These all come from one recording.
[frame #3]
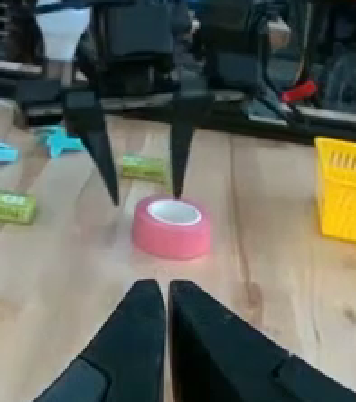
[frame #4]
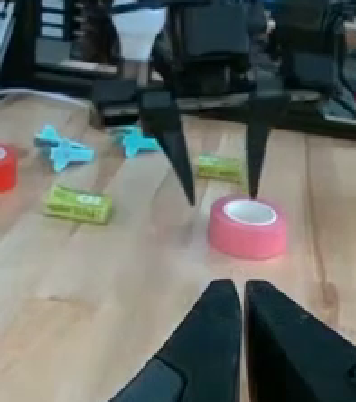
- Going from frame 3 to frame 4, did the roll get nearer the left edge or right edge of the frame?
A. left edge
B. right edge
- B.
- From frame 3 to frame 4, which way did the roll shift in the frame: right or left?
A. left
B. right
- B.
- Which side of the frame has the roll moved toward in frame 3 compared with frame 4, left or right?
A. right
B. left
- B.
